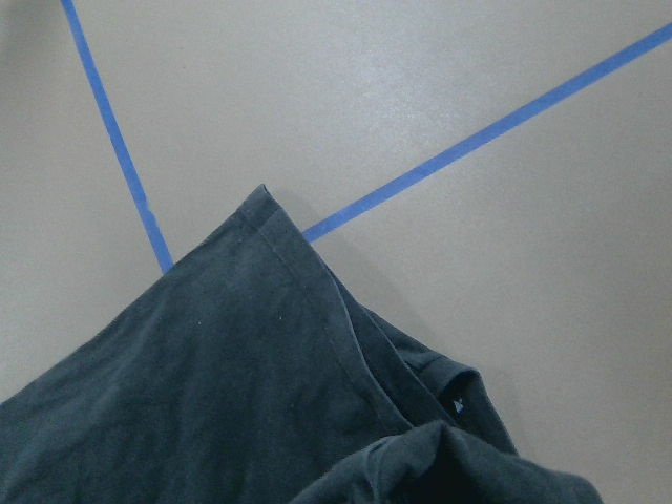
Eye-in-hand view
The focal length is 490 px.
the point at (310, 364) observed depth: 28.6 cm
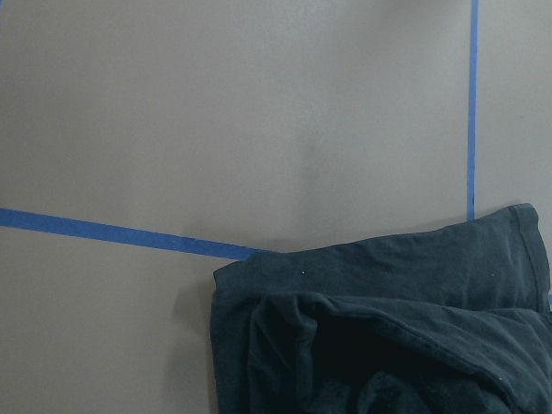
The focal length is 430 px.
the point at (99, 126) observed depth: 26.9 cm
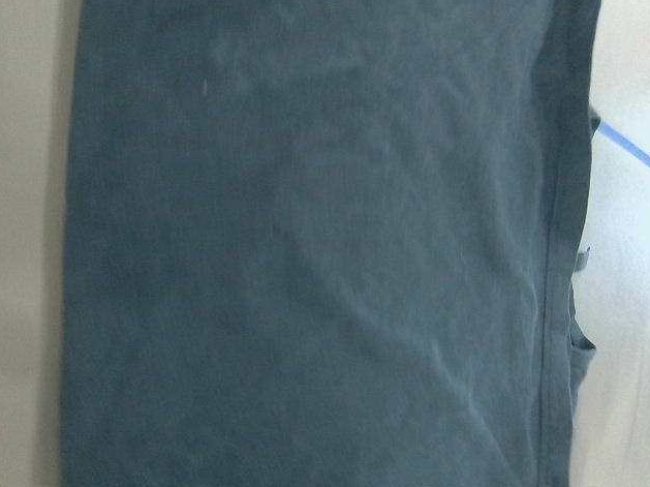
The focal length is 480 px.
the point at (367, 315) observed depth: 26.5 cm
